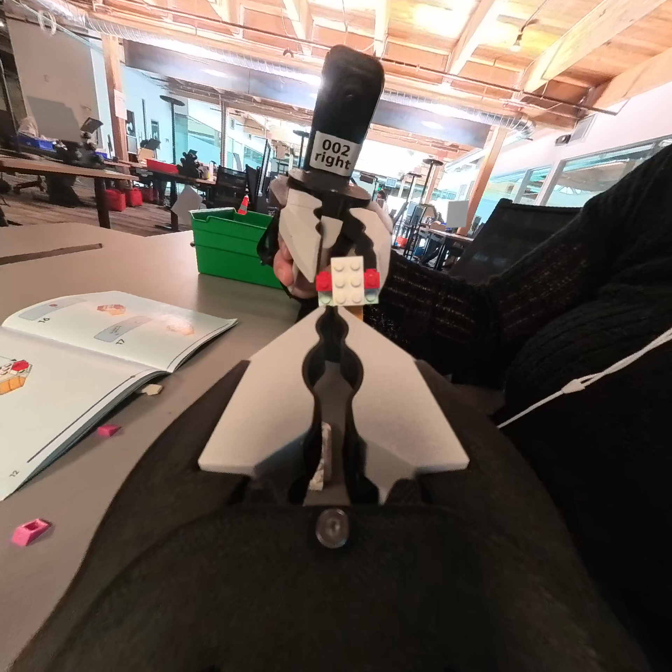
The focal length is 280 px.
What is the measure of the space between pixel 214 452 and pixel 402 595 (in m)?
0.047

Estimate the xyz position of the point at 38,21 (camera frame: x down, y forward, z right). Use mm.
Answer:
(-4989, 4472, -4717)

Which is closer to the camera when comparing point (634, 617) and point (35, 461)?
point (634, 617)

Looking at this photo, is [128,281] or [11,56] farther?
[11,56]

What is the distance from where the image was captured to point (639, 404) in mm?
155

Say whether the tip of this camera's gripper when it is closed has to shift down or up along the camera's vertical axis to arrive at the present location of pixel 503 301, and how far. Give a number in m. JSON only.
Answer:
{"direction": "up", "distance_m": 0.024}

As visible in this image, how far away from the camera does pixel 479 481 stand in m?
0.061

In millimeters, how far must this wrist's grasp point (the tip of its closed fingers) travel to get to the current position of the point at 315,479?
96

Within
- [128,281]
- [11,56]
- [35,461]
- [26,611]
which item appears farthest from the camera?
[11,56]

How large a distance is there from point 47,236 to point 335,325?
67.8 cm

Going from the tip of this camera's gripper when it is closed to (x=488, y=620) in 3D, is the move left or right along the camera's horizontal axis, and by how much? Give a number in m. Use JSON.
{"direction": "right", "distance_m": 0.022}

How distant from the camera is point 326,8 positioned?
4290 mm

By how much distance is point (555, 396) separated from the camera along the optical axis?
0.199 metres

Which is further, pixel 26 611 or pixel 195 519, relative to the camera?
pixel 26 611

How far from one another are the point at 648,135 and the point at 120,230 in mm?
6922

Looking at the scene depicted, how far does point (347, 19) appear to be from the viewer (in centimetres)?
440.4

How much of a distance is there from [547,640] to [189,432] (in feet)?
0.248

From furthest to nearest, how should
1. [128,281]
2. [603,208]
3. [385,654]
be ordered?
[128,281]
[603,208]
[385,654]

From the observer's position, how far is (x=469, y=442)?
7.0cm

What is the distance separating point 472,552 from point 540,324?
31.8cm

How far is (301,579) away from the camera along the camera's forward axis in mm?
44

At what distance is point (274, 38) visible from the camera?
15.148ft

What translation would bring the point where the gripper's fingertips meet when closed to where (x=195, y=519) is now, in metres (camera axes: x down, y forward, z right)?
(0.051, -0.097, -0.027)

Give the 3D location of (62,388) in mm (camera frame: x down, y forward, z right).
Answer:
(37, 198, -191)

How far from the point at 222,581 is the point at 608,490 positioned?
199 mm

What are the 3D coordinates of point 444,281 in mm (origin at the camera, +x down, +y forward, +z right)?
(-66, 338, 130)

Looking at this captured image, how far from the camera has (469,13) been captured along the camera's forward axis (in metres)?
3.707
